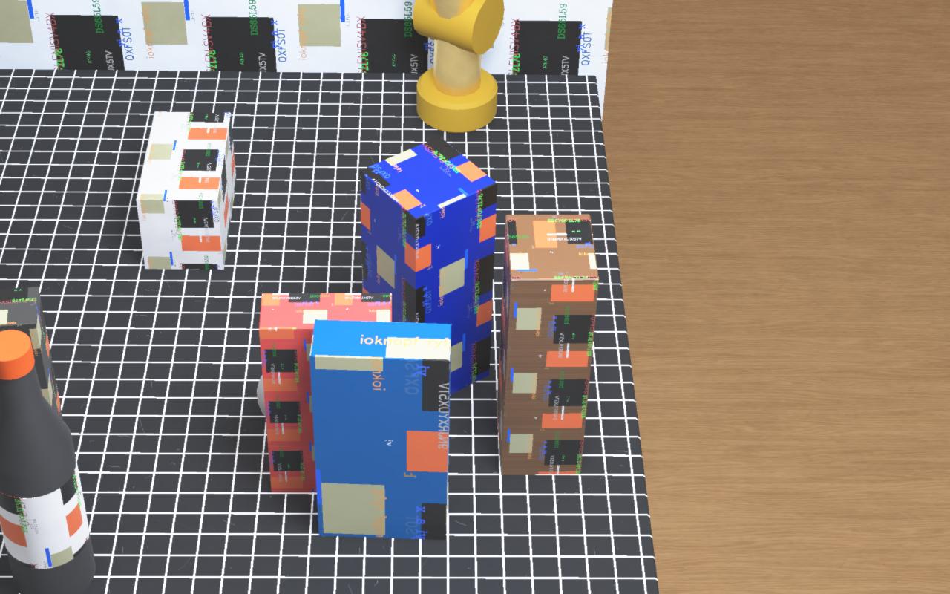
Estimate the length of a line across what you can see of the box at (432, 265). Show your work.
Physical size ≈ 10.5 cm
Opposite edges: (362, 265), (493, 265)
Size in pixels = 493 − 362 = 131 px
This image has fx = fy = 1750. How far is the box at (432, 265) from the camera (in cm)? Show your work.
Depth = focal length × physical size ÷ size in pixels = 1750 × 10.5 ÷ 131 = 140.3 cm
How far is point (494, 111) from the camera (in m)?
1.74
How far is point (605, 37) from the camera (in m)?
1.78
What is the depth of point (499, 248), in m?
1.60
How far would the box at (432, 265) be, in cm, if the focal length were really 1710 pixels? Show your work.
Depth = focal length × physical size ÷ size in pixels = 1710 × 10.5 ÷ 131 = 137.1 cm
